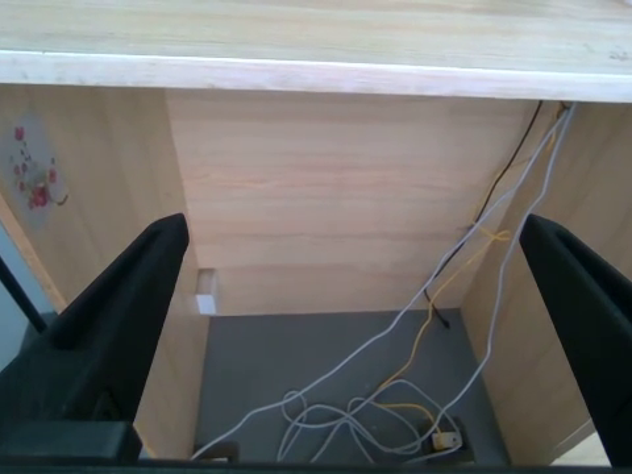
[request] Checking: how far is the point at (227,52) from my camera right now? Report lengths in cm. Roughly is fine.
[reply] ~24 cm.
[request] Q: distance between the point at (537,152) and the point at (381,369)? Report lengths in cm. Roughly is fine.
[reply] ~65 cm.
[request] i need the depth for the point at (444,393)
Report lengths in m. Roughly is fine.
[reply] ~1.11 m.
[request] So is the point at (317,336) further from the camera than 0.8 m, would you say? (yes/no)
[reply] Yes.
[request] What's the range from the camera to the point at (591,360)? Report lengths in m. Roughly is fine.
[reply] ~0.10 m.
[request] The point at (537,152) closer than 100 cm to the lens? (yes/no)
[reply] Yes.
